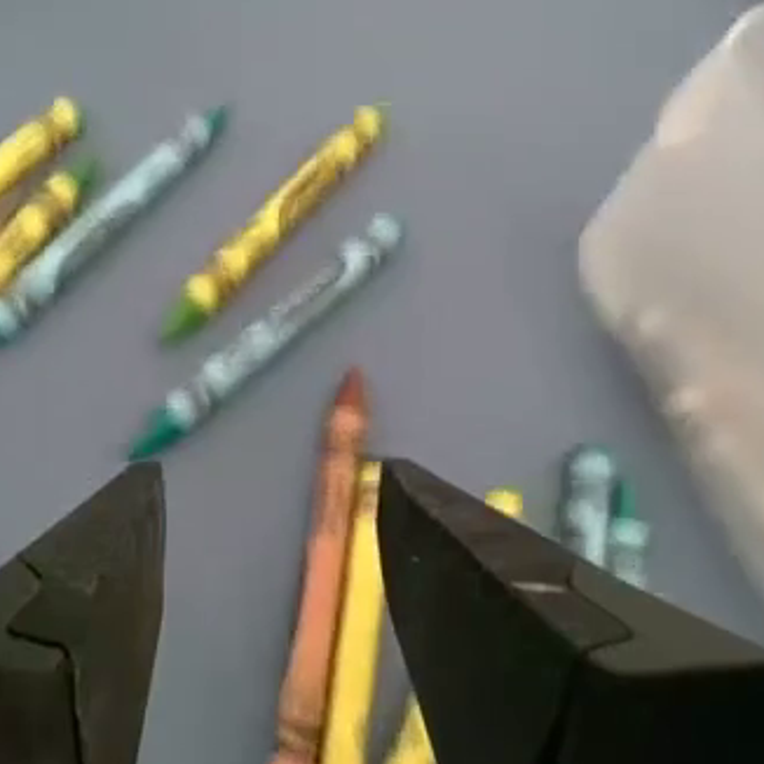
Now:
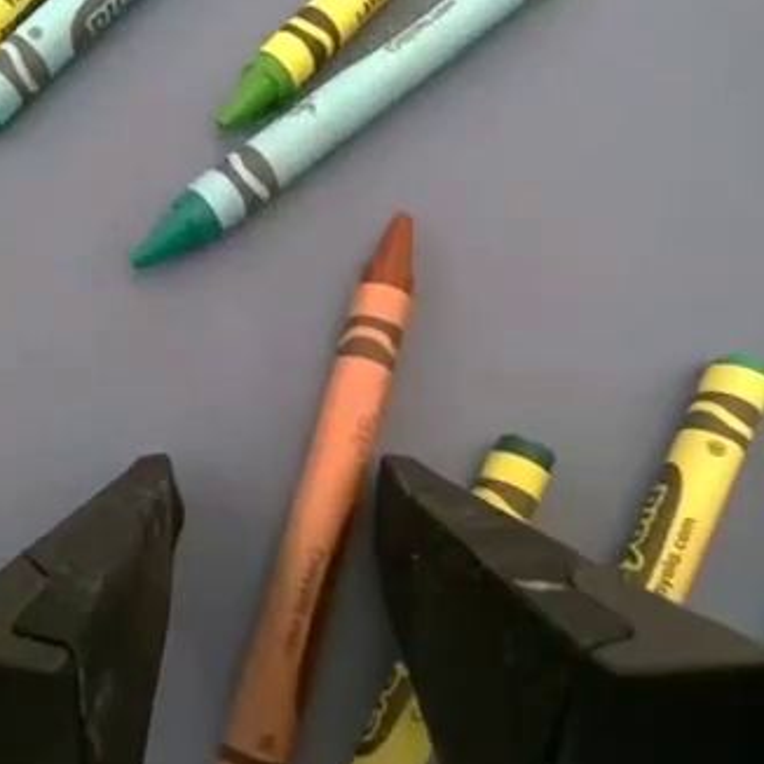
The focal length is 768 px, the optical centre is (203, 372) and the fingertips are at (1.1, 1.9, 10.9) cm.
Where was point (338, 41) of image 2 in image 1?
[233, 282]
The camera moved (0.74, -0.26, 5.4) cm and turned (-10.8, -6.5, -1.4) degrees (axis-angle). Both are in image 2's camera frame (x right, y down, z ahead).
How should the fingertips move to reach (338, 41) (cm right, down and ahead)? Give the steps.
Match in image 1: (233, 282)
Lens distortion: small
Corrected for the turn = (233, 282) rotated by (10.8, 6.5, 1.4) degrees = (329, 130)
Parallax in y = 130 - 41 = 89 px
Pixels from centre = 130 - 372 = -242 px
Depth = (focal length · move down - pixels from centre · move ahead) / parallax = (768 · (-0.26) - (-242) · 5.4) / 89 = (-199.68 - (-1306.8)) / 89 = 1107.12 / 89 = 12.4 cm
Right of the camera = (x - centre x) · depth / focal length = (338 - 203) · 12.4 / 768 = 2.2 cm
Down from the camera = (y - centre y) · depth / focal length = (41 - 372) · 12.4 / 768 = -5.3 cm
From the fingertips = (right, down, depth) - fingertips = (2.2, -5.3, 12.4) - (1.1, 1.9, 10.9) = (1.1, -7.2, 1.5) cm
Would the fingertips close on that exact spot? no
